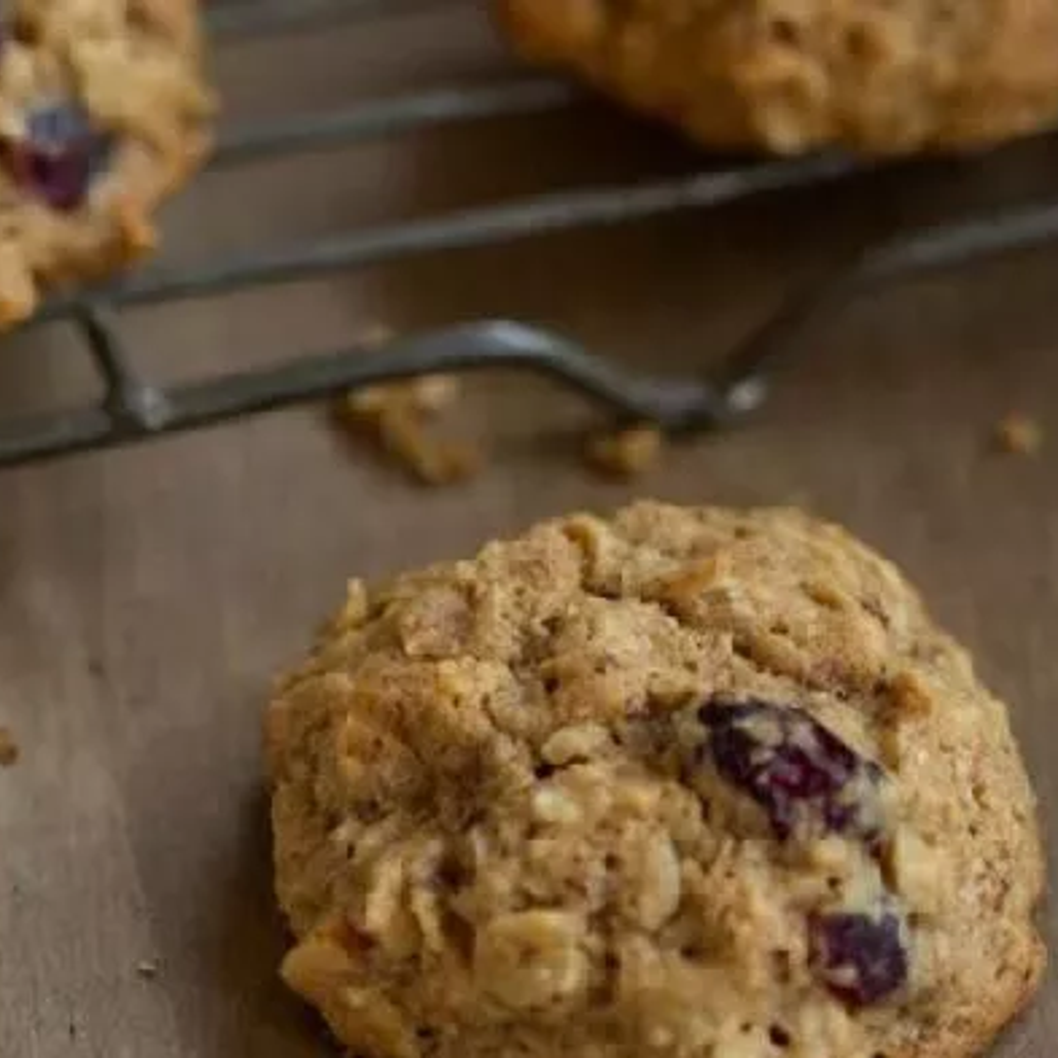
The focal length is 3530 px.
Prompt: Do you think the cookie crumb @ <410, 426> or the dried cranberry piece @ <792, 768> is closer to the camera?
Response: dried cranberry piece

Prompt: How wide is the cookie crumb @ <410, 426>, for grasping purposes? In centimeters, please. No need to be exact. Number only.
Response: 1

